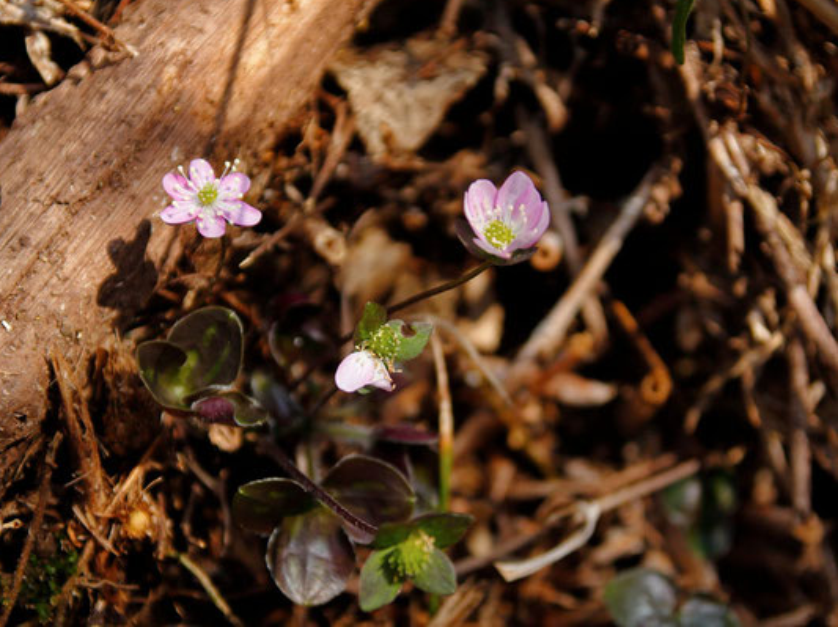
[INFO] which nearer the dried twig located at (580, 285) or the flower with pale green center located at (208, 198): The flower with pale green center.
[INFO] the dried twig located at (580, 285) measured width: 4 millimetres.
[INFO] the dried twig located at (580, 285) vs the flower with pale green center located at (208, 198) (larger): The dried twig.
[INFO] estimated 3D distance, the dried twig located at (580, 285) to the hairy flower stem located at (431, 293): 53 millimetres.
